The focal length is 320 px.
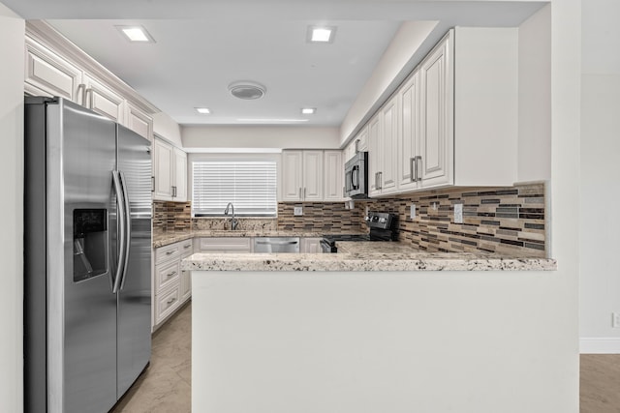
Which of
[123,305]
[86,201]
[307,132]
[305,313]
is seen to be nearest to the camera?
[305,313]

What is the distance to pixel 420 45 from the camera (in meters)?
1.71

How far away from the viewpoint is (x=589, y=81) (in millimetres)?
2725

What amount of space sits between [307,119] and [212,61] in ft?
6.09

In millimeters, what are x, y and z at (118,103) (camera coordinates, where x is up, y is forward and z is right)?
(794, 2461, -1465)

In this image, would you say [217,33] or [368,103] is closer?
[217,33]

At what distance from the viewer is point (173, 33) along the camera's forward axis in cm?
213

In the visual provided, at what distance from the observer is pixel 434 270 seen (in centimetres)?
128

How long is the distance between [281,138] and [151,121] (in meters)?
1.93

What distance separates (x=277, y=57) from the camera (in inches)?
98.0

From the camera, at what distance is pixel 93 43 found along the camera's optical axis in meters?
2.26

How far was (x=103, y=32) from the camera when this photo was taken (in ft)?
6.98

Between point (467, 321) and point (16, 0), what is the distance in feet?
7.43

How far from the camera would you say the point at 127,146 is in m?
2.07

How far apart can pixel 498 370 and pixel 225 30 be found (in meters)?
2.38

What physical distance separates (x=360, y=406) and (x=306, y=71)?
245 centimetres

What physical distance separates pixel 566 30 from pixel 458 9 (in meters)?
0.44

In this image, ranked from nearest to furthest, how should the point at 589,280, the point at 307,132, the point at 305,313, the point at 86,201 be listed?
1. the point at 305,313
2. the point at 86,201
3. the point at 589,280
4. the point at 307,132

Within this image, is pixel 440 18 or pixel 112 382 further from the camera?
pixel 112 382

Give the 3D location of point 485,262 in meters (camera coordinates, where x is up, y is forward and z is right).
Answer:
(-0.22, 1.28, 0.70)

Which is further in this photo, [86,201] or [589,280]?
[589,280]

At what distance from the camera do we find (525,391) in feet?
4.23

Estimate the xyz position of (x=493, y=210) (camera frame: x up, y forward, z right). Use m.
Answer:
(-0.02, 1.71, 0.97)
